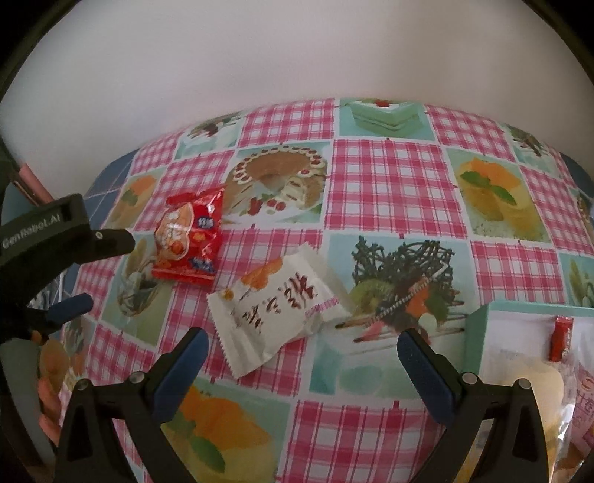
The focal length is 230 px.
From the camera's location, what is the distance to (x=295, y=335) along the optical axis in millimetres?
130

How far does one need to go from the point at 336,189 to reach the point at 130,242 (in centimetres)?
17.5

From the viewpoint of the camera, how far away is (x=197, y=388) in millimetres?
136

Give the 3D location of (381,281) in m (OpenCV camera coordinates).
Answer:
(0.056, 0.013, 0.152)

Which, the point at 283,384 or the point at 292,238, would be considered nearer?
the point at 283,384

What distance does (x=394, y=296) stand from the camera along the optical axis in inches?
5.69

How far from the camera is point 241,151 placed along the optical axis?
0.835 ft

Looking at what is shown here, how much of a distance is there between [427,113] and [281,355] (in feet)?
1.04

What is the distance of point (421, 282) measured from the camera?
14.4 cm

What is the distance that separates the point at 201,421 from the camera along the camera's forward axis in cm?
12.3

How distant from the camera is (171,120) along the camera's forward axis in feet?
1.15

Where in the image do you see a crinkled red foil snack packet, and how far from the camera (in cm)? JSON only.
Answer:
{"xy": [189, 242], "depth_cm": 17.0}

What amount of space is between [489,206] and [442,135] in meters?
0.11

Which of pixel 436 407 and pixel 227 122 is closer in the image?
pixel 436 407

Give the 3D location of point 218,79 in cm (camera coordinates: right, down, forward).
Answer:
(-13.9, -30.7, 27.5)

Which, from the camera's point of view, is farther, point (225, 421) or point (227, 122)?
point (227, 122)

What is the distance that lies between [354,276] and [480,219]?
0.433 ft

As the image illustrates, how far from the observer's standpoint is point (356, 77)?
247 mm

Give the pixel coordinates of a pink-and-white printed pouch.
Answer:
(583, 401)

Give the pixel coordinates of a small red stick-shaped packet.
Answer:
[561,339]
